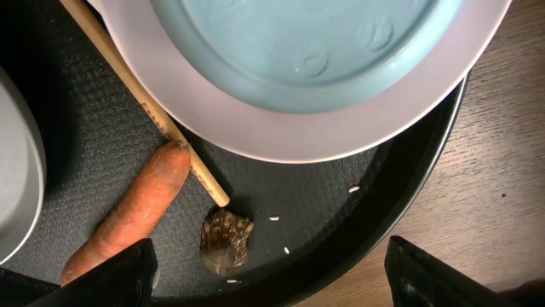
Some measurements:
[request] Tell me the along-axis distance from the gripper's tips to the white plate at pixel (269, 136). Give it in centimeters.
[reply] Approximately 2.8 centimetres.
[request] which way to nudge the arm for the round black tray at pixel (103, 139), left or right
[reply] Left.
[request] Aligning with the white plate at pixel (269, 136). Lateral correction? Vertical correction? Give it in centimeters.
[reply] 0.1 centimetres left, 3.1 centimetres up.
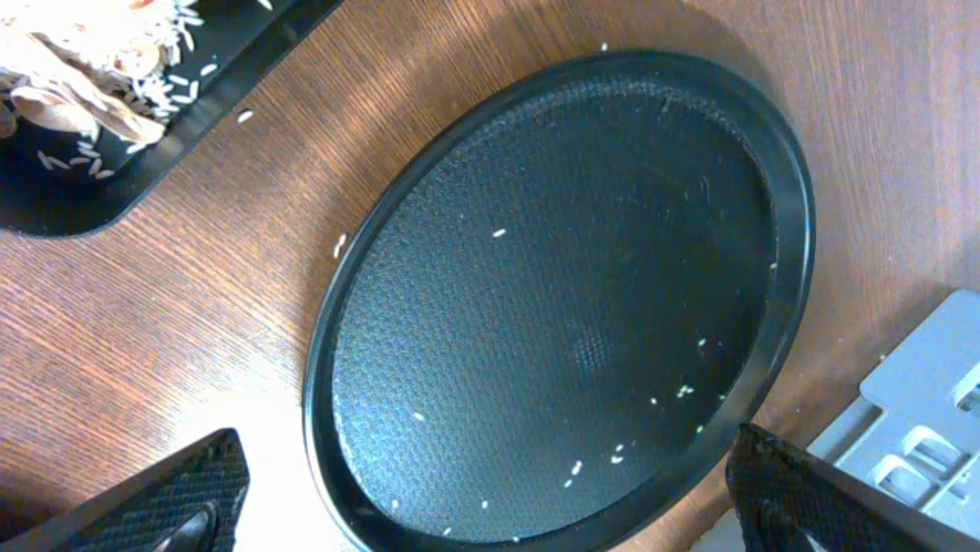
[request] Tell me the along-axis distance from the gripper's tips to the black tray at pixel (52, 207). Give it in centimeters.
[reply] Approximately 8.7 centimetres.
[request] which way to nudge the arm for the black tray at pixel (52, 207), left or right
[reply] Left.
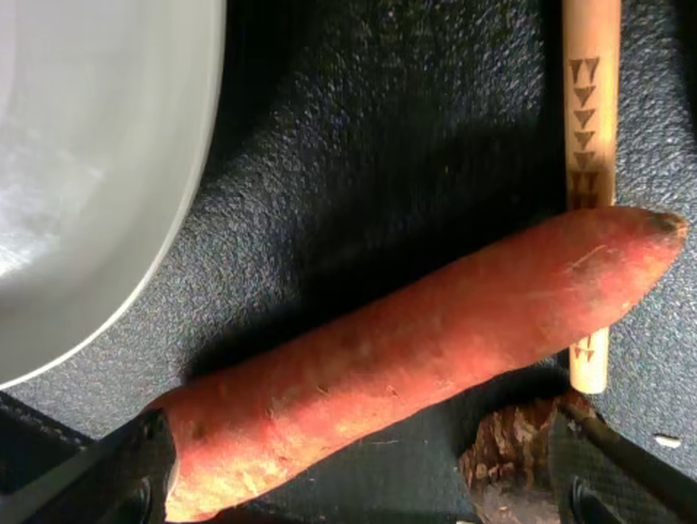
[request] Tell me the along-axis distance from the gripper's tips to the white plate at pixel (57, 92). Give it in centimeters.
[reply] Approximately 1.8 centimetres.
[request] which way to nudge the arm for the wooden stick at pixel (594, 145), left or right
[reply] Right.
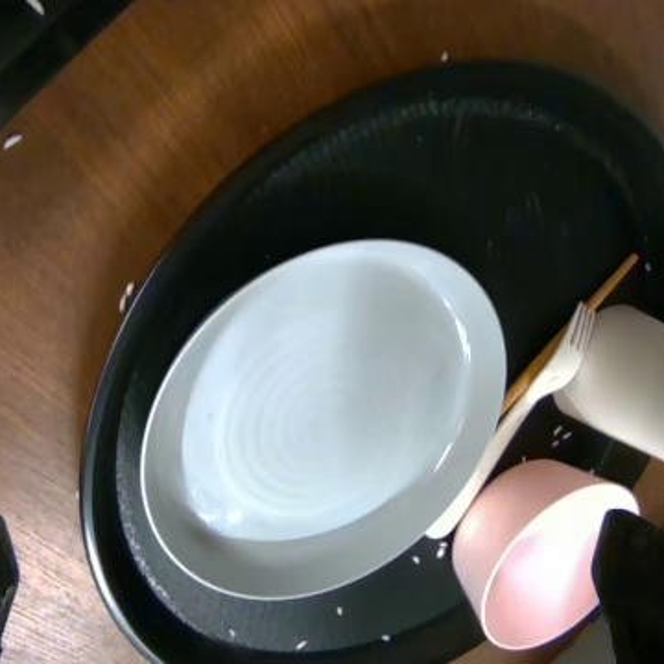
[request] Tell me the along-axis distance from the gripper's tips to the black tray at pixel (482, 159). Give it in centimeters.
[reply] Approximately 21.1 centimetres.
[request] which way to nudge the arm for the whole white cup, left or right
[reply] Right.
